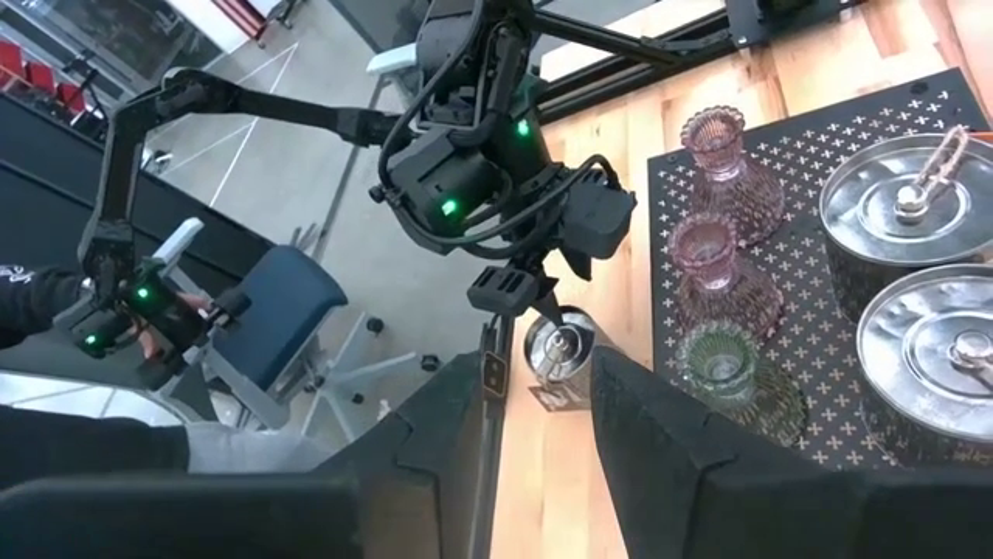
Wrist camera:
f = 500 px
Query: distance from fingertips to the silver tin at (925, 326)? I need it in cm. Round it.
Result: Something like 21 centimetres.
